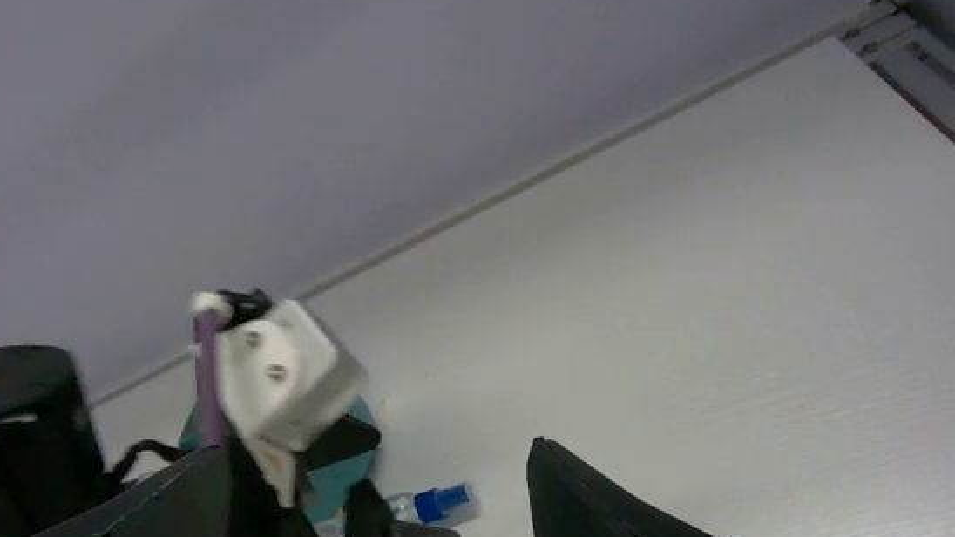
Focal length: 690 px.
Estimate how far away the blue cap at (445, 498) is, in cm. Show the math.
True size: about 4.3 cm
Endpoints: (417, 513), (470, 486)
Apparent size = sqrt((470 - 417)^2 + (513 - 486)^2) = 59 px
Depth = focal length * true size / apparent size = 690 * 4.3 / 59 = 50.3 cm
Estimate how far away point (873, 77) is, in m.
0.521
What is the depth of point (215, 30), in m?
0.603
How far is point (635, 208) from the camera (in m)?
0.576
